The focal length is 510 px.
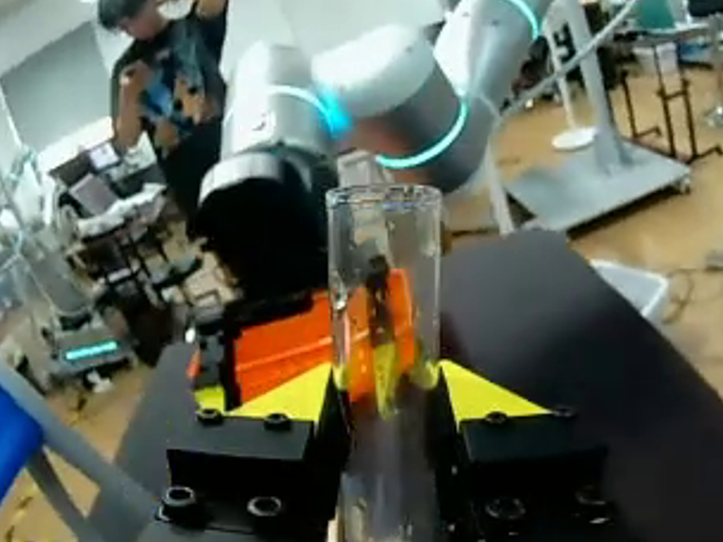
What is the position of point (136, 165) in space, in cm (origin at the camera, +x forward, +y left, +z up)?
(504.6, 246.3, 107.0)

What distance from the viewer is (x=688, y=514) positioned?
0.294 metres

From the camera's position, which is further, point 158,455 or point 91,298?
point 91,298

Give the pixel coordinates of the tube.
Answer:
[386, 298]

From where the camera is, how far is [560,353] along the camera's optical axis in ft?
1.709

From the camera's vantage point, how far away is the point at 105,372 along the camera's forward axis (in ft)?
8.456

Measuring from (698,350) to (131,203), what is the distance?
8.038ft

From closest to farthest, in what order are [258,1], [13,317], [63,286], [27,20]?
1. [63,286]
2. [27,20]
3. [13,317]
4. [258,1]

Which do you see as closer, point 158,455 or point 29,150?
point 158,455

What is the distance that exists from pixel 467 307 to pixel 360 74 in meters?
0.365

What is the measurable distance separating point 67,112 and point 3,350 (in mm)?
3635

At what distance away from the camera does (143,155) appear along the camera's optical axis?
5.078m

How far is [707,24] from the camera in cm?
196.2

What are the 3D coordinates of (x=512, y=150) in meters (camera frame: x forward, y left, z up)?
(3.497, -1.104, 0.855)

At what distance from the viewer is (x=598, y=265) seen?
145.1cm

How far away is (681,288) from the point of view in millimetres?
1544

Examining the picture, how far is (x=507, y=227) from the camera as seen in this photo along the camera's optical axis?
2049mm

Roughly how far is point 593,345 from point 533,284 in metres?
0.161
